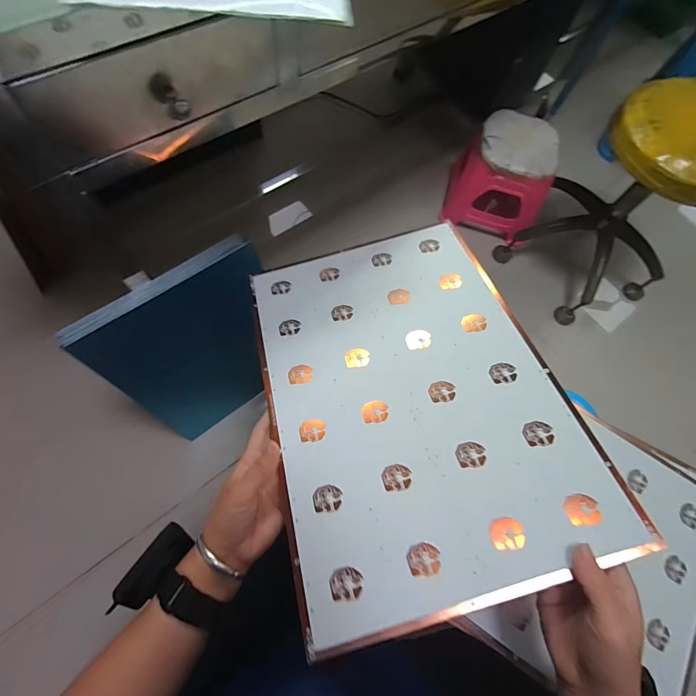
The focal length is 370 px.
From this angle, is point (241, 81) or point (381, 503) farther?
point (241, 81)

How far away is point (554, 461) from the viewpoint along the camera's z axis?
1.090ft

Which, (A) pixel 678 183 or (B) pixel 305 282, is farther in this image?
(A) pixel 678 183

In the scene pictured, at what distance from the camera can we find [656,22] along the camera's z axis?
1.468 m

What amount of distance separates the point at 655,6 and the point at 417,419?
208.5 cm

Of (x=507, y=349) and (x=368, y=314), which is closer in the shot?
(x=507, y=349)

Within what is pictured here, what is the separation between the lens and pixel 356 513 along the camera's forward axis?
0.333 m

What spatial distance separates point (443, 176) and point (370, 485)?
1175 mm

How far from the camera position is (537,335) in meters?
1.094

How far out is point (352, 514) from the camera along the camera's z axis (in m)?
0.333

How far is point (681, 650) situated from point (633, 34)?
6.864 ft

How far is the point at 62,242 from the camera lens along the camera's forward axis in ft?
2.862

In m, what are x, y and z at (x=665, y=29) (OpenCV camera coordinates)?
(1.294, -1.299, 1.497)

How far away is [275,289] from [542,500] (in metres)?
0.376

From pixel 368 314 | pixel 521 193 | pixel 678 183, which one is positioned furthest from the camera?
pixel 521 193

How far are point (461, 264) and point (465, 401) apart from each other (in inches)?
7.36

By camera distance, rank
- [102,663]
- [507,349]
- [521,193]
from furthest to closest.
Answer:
[521,193], [507,349], [102,663]

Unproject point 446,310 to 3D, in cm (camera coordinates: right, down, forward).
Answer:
(11.7, -4.5, 43.7)

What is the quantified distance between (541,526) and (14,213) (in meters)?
1.052

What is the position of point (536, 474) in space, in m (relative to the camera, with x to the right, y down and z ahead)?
(0.168, 0.113, 0.328)

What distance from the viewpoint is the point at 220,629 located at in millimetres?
329

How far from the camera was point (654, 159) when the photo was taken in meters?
0.713

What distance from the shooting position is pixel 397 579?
0.991ft
